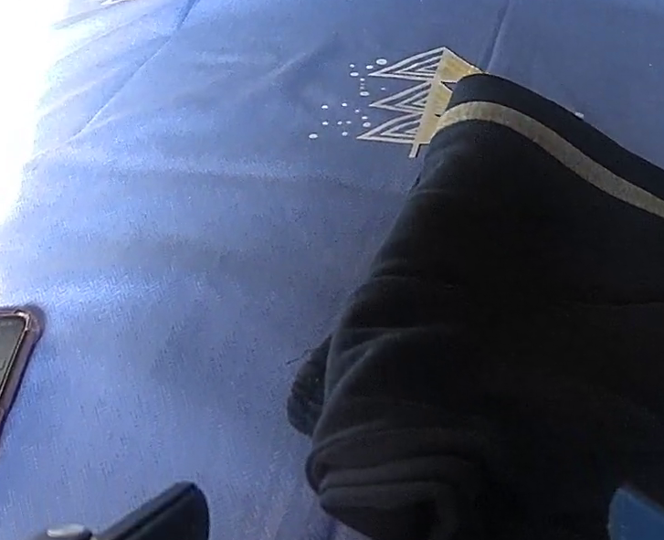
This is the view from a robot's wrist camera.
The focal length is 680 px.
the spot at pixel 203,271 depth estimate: 31.7 centimeters.
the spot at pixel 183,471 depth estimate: 24.2 centimeters.
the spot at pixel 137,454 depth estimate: 24.9 centimeters.
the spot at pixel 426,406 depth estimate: 17.2 centimeters.
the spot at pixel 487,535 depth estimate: 16.0 centimeters.
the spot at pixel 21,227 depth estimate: 35.6 centimeters.
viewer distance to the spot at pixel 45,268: 33.0 centimeters.
